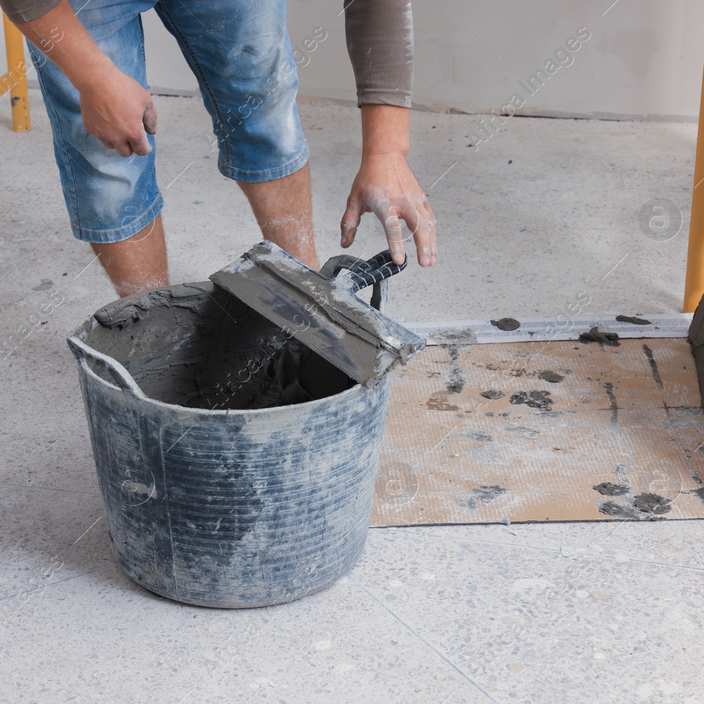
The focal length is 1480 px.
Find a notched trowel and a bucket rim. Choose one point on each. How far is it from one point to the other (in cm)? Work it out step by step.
Notched trowel: pixel (326, 306), depth ≈ 186.9 cm
Bucket rim: pixel (204, 411), depth ≈ 176.3 cm
Offset in the image plane ≈ 19.7 cm
Depth offset = 186.9 - 176.3 = 10.6 cm
Total distance = √(offset in the image plane² + depth offset²) = √(19.7² + 10.6²) = 22.4 cm
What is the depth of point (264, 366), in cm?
214.9
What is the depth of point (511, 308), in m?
2.673
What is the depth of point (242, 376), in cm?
215.6
